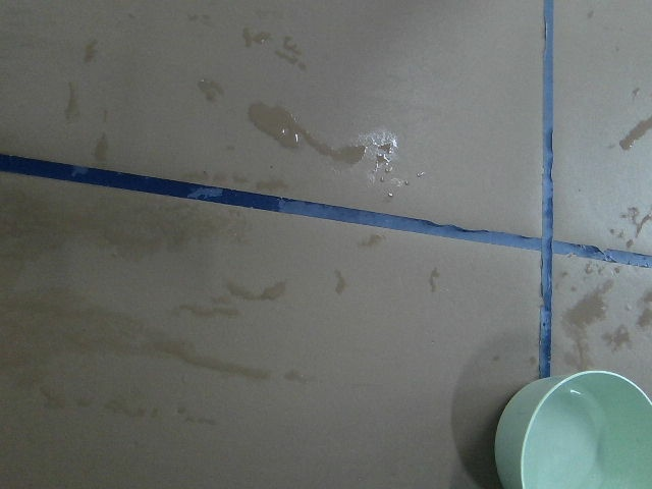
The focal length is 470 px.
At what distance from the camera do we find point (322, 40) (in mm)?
338

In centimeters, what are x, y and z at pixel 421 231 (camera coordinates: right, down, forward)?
(6.8, -1.1, 34.1)

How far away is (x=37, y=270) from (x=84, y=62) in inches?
5.09

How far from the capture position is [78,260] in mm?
276

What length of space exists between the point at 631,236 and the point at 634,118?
106 mm

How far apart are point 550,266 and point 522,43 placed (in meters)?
0.184

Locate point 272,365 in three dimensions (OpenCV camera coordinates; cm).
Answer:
(-3.4, 7.5, 30.0)

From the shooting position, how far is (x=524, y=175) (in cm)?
37.2

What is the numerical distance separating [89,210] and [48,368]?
93 mm

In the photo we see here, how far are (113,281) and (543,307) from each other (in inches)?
11.95

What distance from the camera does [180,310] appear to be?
289 mm

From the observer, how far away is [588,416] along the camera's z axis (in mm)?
352

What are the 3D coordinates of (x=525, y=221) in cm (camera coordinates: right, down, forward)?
(15.4, -2.0, 36.6)

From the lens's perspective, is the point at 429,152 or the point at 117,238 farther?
the point at 429,152

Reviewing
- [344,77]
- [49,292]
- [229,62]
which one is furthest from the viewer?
[344,77]

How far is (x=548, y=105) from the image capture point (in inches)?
15.23

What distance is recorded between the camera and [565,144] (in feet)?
1.269

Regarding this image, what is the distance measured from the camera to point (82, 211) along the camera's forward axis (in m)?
0.280

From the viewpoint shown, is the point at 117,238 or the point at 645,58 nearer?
the point at 117,238

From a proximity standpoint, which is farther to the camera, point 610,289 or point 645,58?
point 645,58

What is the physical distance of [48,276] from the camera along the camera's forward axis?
0.889 ft

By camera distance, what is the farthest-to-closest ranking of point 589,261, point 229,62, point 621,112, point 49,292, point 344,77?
point 621,112 > point 589,261 > point 344,77 > point 229,62 > point 49,292

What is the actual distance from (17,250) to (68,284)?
1.32 inches
